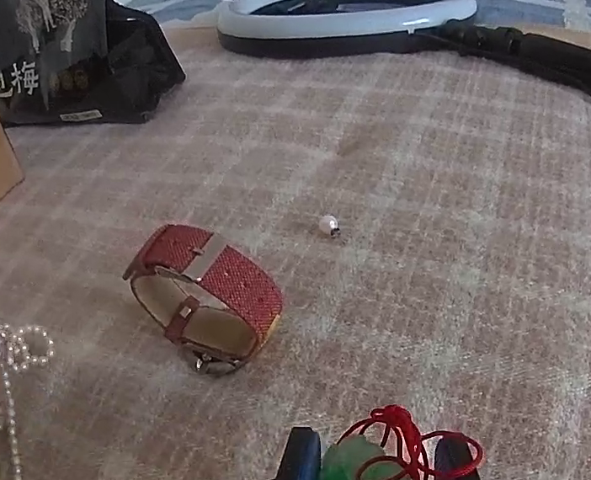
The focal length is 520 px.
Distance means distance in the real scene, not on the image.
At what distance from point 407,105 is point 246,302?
0.208 m

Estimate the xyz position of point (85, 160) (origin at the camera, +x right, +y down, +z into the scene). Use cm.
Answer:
(-15.1, -5.9, 34.7)

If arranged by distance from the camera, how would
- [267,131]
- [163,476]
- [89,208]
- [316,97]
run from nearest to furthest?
[163,476], [89,208], [267,131], [316,97]

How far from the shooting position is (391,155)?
281 mm

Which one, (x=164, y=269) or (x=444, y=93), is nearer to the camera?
(x=164, y=269)

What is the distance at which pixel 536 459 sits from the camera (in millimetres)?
141

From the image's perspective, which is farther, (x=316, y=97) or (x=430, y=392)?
(x=316, y=97)

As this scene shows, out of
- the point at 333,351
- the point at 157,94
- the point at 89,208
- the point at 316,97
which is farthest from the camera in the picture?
the point at 157,94

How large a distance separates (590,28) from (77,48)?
0.493m

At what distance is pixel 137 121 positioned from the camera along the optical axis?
0.375 meters

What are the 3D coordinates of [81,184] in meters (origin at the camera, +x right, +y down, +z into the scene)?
(-0.141, -0.039, 0.320)

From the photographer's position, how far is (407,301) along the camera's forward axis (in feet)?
0.659

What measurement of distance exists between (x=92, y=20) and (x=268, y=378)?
0.964ft

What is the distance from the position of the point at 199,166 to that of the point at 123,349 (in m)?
0.132

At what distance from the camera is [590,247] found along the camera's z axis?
20.7 cm

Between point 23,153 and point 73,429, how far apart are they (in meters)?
0.287

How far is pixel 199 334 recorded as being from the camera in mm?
200

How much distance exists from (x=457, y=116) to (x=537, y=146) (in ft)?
0.181

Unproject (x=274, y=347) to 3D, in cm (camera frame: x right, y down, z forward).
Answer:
(-0.9, 4.1, 19.6)

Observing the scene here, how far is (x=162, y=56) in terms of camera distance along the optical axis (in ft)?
1.266

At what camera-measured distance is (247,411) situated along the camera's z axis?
176mm

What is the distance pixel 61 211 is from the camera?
30.2 cm

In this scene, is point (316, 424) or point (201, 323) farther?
point (201, 323)
